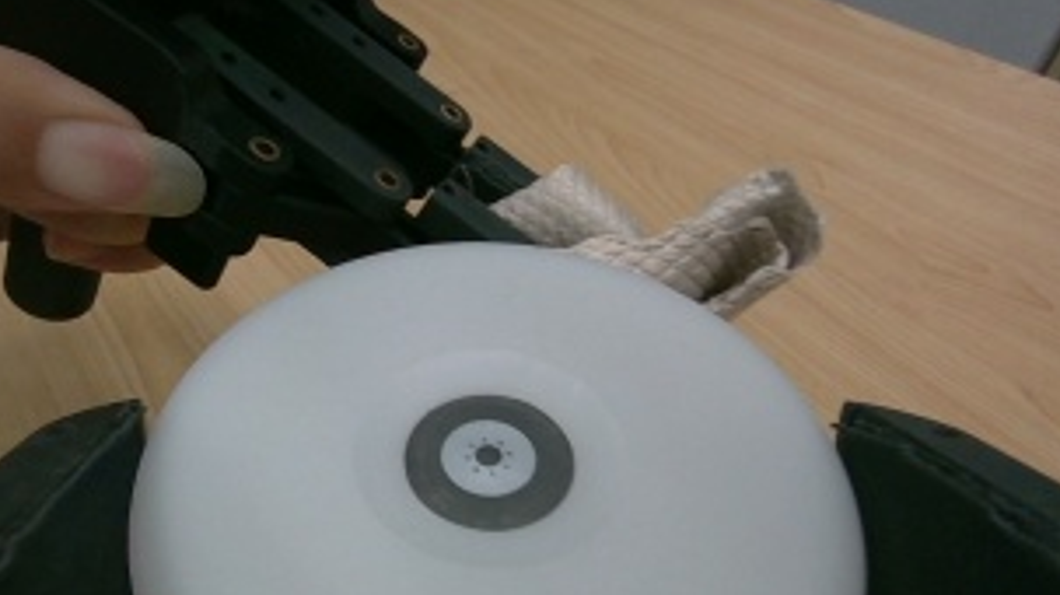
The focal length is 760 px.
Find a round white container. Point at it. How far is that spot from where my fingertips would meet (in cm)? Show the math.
Where the fingertips would meet: at (478, 428), depth ~ 11.2 cm
Round white container: at (495, 526), depth ~ 7.4 cm
Forward = object depth - fingertip depth = 7.4 - 11.2 = -3.8 cm
Right of the fingertips ~ -0.1 cm
Down from the fingertips ~ 0.7 cm
Distance = sqrt(forward**2 + right**2 + down**2) = sqrt((-3.8)**2 + (-0.1)**2 + 0.7**2) = 3.9 cm
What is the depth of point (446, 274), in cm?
9.4
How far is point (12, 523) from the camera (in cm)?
6.5
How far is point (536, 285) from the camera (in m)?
0.093
